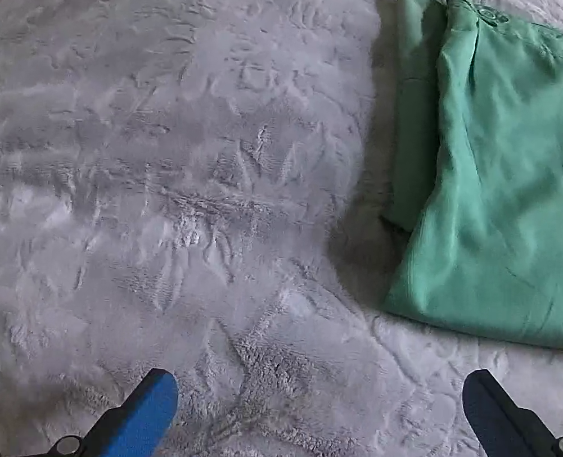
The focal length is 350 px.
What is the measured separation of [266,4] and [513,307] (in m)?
0.255

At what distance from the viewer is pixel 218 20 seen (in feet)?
0.697

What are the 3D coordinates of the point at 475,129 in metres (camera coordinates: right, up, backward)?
(0.113, 0.063, -0.179)

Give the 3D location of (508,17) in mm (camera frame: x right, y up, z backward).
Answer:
(202, 210, -231)

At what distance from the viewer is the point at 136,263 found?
0.158 metres

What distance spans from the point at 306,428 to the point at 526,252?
5.73 inches

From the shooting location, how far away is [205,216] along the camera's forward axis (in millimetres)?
170

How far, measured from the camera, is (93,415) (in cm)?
12.7

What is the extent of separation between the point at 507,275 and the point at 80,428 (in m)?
0.225

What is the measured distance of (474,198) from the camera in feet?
0.524

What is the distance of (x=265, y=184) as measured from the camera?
0.177 meters

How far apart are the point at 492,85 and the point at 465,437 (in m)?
0.222

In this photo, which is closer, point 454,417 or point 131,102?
point 454,417

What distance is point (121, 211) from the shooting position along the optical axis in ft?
0.555

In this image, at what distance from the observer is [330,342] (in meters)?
0.148

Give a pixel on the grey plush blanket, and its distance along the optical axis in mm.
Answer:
(119, 168), 178 mm

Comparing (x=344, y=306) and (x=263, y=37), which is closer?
(x=344, y=306)

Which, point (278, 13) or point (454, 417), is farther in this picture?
point (278, 13)
